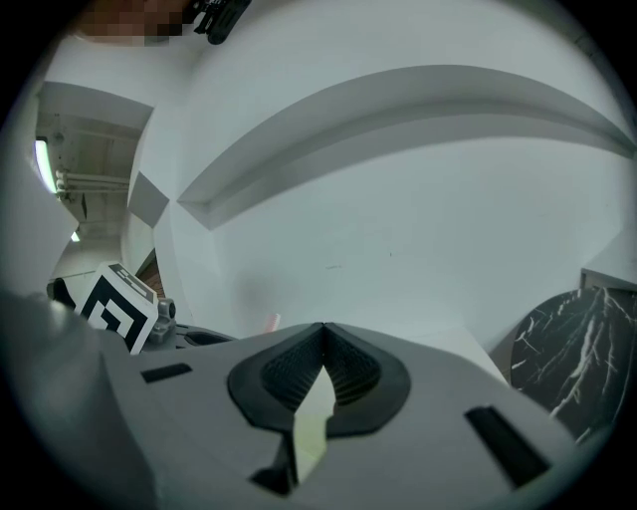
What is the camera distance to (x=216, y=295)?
2.021ft

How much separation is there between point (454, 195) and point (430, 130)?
0.206 meters

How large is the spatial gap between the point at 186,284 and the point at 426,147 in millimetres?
985

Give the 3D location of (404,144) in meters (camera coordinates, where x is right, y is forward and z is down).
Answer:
(0.239, 0.346, -0.309)

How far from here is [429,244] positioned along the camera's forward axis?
0.363m

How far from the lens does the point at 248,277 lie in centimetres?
59.3

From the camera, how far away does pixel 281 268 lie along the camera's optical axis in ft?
1.737

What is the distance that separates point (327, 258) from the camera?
466 millimetres

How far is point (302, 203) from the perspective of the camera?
472mm

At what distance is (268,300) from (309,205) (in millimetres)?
399

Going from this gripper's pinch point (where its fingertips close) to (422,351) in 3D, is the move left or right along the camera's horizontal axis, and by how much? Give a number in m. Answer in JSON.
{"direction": "right", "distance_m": 0.061}

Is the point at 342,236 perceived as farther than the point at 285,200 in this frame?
No

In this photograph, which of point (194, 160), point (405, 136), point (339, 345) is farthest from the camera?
point (194, 160)

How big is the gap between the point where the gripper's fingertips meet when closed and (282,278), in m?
0.451

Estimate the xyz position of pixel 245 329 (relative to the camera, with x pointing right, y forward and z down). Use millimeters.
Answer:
(-378, 652, 383)

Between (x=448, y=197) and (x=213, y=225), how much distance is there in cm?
92.9

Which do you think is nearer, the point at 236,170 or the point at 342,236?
the point at 342,236

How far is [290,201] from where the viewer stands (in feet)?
1.591

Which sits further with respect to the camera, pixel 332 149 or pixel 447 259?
pixel 332 149

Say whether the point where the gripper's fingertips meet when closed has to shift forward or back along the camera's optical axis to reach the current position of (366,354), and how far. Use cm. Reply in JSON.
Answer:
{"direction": "back", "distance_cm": 4.1}

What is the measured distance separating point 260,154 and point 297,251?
36.4 cm

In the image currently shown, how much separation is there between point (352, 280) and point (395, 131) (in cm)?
46.9

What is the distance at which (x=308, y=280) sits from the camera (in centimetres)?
49.9

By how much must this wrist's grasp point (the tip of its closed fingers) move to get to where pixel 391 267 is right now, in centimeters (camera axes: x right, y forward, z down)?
(20.8, 30.0, -0.9)

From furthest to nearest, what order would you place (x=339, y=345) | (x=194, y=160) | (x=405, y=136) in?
1. (x=194, y=160)
2. (x=405, y=136)
3. (x=339, y=345)

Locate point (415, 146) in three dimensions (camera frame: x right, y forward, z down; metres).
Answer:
(0.269, 0.336, -0.301)

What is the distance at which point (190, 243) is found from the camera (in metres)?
0.547
